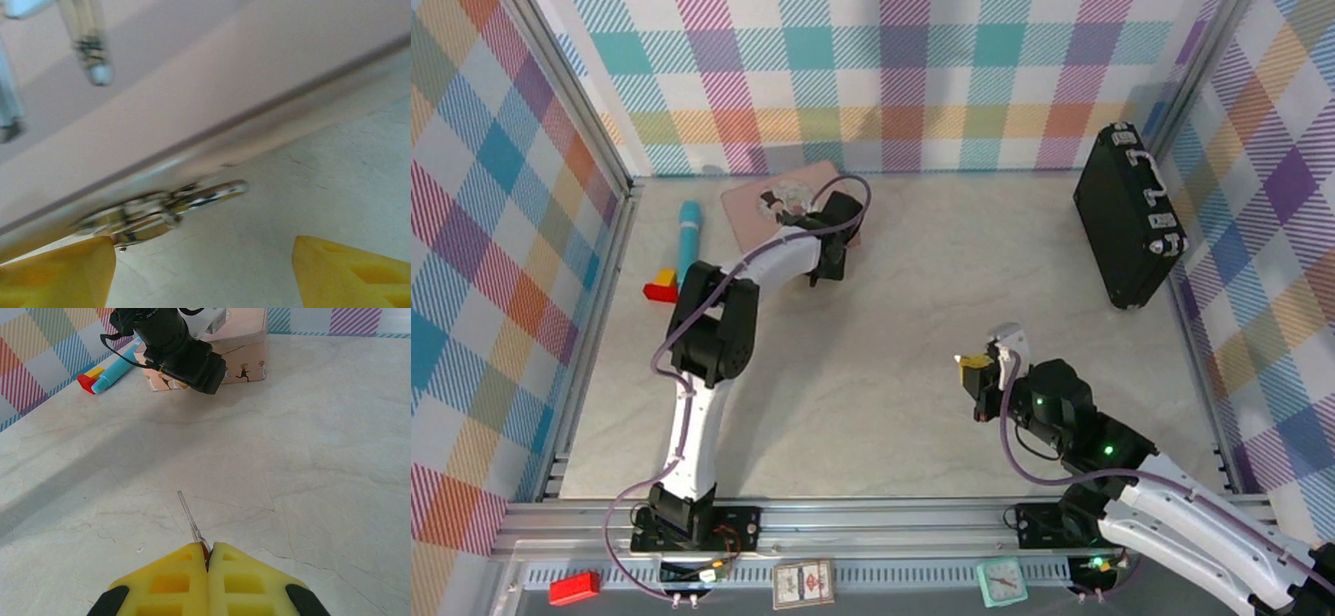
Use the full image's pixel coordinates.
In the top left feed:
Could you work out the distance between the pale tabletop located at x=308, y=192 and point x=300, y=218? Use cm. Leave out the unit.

1.2

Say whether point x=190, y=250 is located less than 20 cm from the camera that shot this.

yes

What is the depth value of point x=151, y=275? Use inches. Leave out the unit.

5.2

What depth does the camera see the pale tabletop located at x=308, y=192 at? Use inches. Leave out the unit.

4.3

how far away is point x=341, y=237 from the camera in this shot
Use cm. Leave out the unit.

10.5

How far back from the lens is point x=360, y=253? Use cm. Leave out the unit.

7.5

